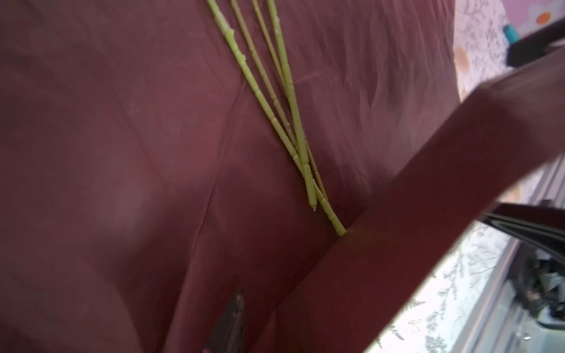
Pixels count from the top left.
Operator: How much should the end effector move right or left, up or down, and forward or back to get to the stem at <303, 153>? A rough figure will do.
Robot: Travel 24 millimetres to the right, 40 millimetres up and 84 millimetres forward.
